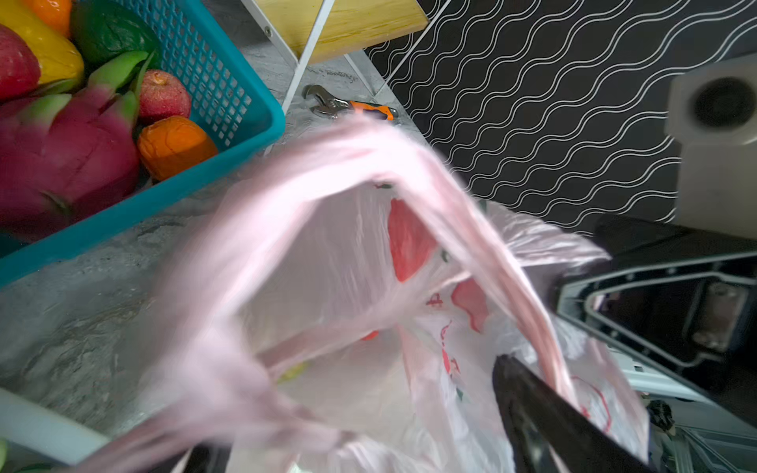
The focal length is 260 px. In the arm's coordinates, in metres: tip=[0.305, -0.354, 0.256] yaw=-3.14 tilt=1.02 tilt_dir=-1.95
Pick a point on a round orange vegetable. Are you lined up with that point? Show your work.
Round orange vegetable: at (174, 145)
Where the gripper would land if lowered vertically: (246, 364)
Offset right in the image: about -0.107 m
Offset up in the image: about 0.173 m
Image right, in the arm's axes = (cos(yaw), sin(yaw)) = (cos(-3.14), sin(-3.14)) = (-1.000, -0.002)
Image up, in the arm's axes = (-sin(yaw), cos(yaw)) = (0.002, -1.000)
Move = offset right * image right + offset up * image up = -0.107 * (-1.000, -0.002) + 0.173 * (0.002, -1.000) = (0.107, -0.173) m
Target = tip + move = (0.305, -0.354) + (0.107, -0.173) = (0.412, -0.527) m
Length of the move = sqrt(0.107^2 + (-0.173)^2) = 0.203 m
Lined up (within 0.02 m)? 0.203 >= 0.02, so no
